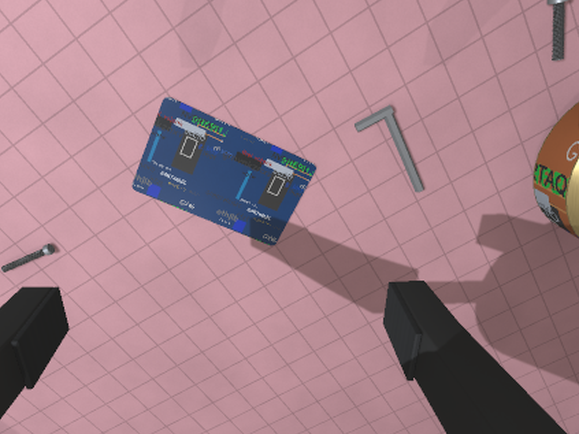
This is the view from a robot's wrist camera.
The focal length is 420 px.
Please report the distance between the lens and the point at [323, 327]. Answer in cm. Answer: 27.0 cm.
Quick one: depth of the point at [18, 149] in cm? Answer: 20.9 cm.
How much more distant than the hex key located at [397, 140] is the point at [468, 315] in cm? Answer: 5.6 cm.
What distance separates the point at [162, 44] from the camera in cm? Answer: 19.5 cm.
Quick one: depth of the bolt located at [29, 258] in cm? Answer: 22.8 cm.
